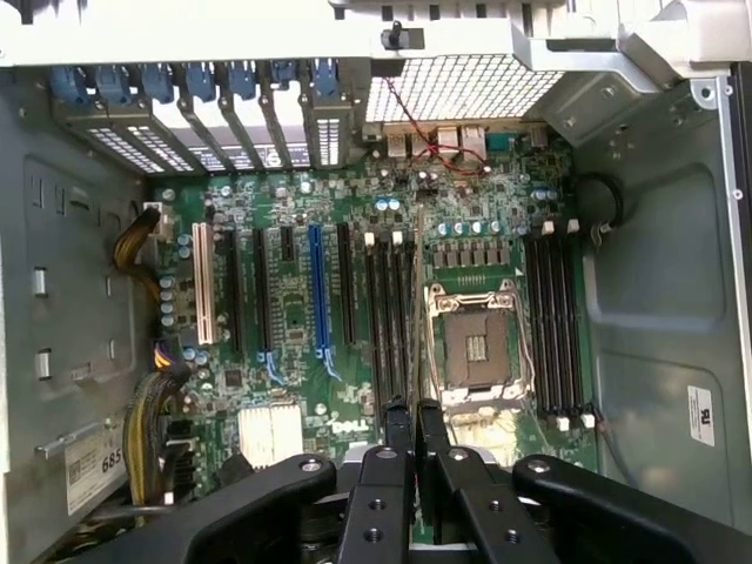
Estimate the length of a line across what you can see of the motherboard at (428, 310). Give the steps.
Actual size ~ 32.1 cm
Edges: (160, 331), (583, 298)
Size in the image = sqrt((583 - 160)**2 + (331 - 298)**2) = 424 px
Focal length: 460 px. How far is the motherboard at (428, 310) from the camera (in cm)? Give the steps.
Depth = focal length * actual size / size in the image = 460 * 32.1 / 424 = 34.8 cm
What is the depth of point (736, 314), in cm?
22.0
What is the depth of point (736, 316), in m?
0.22
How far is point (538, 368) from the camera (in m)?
0.35
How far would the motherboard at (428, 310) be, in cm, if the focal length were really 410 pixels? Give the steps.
Depth = focal length * actual size / size in the image = 410 * 32.1 / 424 = 31.0 cm
